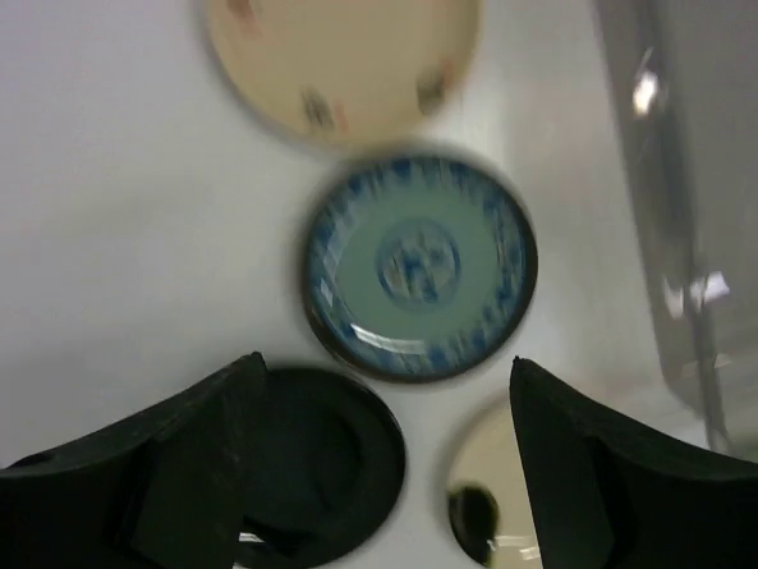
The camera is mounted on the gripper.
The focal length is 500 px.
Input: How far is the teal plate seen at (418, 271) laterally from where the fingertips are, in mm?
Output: Right by 11 millimeters
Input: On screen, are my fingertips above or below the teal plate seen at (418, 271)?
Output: Below
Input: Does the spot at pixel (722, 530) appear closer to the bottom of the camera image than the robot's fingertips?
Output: Yes
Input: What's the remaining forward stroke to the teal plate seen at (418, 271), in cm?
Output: 14.6 centimeters
